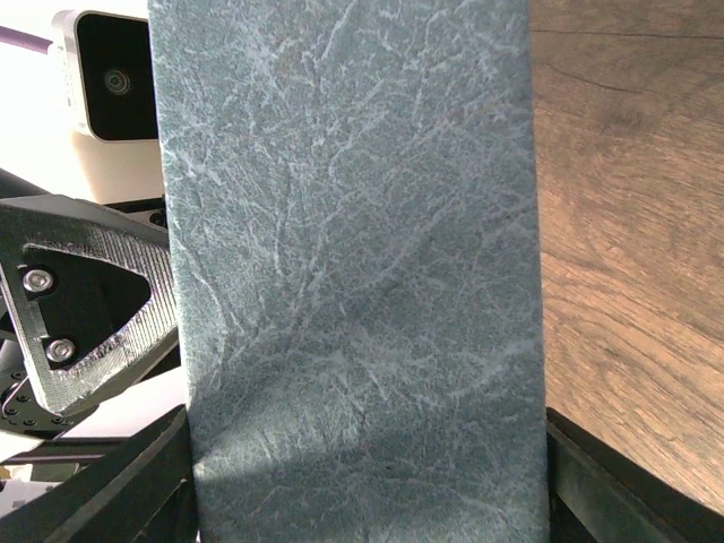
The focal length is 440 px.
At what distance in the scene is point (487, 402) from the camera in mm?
79

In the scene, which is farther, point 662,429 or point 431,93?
point 662,429

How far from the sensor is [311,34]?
0.077 metres

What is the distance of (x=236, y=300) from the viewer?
3.14 inches

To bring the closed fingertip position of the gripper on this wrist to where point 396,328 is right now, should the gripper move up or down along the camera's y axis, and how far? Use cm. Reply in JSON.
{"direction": "up", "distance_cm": 2.4}

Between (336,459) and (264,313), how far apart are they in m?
0.030

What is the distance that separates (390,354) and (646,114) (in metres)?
0.269

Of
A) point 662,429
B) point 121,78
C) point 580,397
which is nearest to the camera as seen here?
point 121,78

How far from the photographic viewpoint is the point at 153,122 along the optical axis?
0.551 ft

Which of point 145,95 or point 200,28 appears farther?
point 145,95

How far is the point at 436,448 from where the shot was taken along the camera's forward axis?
80mm

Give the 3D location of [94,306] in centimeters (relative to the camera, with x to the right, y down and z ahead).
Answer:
(-8.0, 1.0, 13.3)

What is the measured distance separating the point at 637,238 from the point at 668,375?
3.08 inches

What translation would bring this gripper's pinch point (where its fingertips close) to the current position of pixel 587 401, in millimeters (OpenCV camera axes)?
(138, 45, 173)

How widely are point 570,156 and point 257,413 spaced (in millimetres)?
300

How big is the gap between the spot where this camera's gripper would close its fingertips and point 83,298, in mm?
96

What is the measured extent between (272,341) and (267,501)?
30mm

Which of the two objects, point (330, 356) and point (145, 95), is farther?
point (145, 95)

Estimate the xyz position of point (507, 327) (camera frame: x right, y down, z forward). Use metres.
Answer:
(0.026, 0.010, 0.078)

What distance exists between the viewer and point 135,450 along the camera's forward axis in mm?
71

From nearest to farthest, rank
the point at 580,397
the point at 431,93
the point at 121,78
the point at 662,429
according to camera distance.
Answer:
1. the point at 431,93
2. the point at 121,78
3. the point at 662,429
4. the point at 580,397

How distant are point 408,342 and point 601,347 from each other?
0.766ft

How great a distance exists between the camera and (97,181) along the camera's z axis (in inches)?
6.71

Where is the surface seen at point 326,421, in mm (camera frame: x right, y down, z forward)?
(-6, 27, 81)

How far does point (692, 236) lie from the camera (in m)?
0.229

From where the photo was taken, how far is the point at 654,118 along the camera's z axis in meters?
0.257

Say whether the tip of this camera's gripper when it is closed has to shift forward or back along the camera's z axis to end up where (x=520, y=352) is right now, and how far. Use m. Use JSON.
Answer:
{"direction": "back", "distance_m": 0.017}
